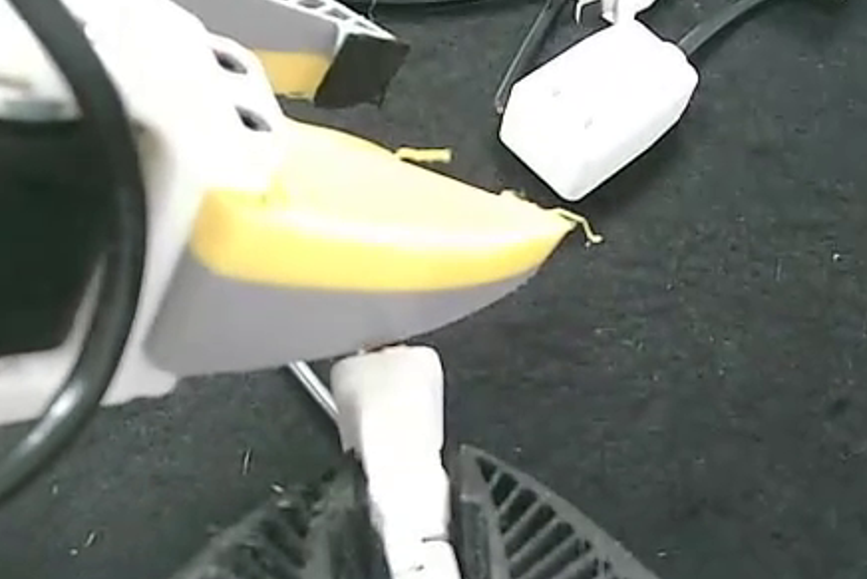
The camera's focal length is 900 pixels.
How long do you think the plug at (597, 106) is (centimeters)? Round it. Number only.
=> 5
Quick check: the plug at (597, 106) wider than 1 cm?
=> Yes
